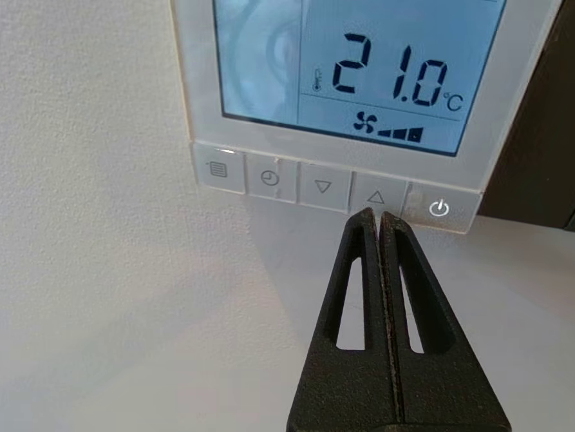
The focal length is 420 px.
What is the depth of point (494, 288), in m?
0.16
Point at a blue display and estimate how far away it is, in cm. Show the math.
Position in the image: (346, 68)
Edges: (220, 78), (481, 78)
Apparent span = 481 - 220 = 261 px
True span ≈ 6.3 cm
Distance = focal length × true span / apparent span = 420 × 6.3 / 261 = 10.1 cm
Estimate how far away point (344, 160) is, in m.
0.11
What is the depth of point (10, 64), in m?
0.13
